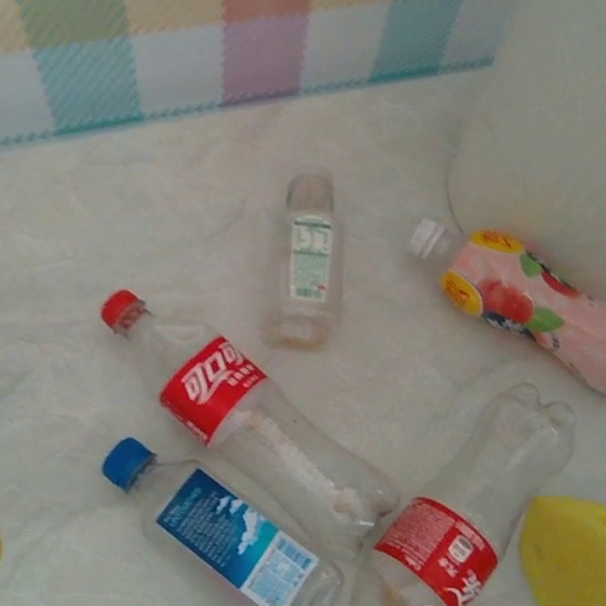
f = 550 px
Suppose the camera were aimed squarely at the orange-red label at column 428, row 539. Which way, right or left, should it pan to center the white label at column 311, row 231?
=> left
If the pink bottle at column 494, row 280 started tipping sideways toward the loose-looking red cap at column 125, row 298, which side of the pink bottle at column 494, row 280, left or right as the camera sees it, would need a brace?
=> left
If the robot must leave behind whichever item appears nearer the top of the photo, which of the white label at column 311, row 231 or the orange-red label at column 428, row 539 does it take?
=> the orange-red label
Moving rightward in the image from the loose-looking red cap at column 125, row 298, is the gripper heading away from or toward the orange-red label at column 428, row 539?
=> toward
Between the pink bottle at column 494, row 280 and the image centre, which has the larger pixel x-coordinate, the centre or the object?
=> the object
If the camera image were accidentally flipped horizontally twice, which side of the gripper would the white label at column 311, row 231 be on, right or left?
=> right
